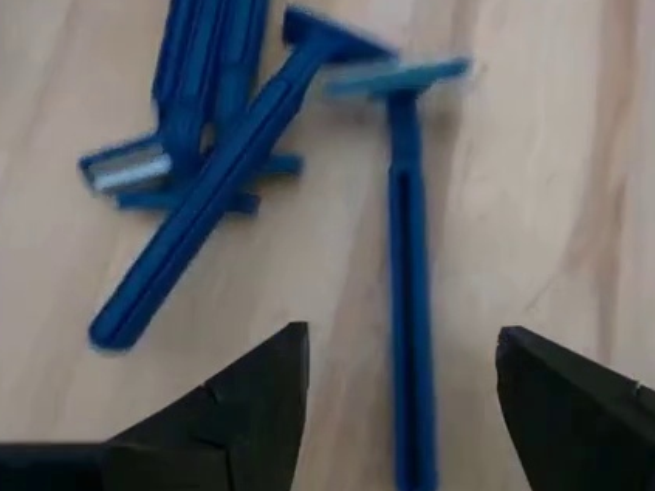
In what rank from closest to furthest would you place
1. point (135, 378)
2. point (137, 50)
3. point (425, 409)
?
point (425, 409), point (135, 378), point (137, 50)

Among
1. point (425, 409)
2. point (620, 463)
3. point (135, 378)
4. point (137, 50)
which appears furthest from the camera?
point (137, 50)

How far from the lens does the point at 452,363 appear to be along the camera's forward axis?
0.128m

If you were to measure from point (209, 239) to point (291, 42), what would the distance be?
6.6 cm

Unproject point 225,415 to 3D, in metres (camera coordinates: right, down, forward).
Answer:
(-0.013, 0.022, 0.065)

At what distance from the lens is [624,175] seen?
0.134 metres

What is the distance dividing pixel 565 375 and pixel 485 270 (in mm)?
60

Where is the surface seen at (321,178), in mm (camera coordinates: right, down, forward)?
(-2, -20, 149)

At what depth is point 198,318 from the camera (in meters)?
0.143

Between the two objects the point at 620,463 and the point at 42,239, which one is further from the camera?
the point at 42,239

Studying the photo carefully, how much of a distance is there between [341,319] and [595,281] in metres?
0.068

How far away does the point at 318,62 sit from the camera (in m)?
0.146

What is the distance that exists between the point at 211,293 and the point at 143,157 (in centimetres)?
4.5

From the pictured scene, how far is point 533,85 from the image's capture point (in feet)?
0.478

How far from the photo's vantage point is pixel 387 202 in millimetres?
143

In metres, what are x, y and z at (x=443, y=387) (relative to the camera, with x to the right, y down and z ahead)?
(0.030, 0.037, 0.127)

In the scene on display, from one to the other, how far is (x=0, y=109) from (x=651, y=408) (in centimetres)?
20.3

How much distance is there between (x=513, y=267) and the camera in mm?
132

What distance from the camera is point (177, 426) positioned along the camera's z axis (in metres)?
0.062

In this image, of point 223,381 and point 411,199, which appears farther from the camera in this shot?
point 411,199

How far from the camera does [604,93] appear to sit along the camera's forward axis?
14.2 cm

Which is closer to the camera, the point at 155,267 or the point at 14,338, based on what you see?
the point at 155,267

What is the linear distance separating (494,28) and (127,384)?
0.497 feet
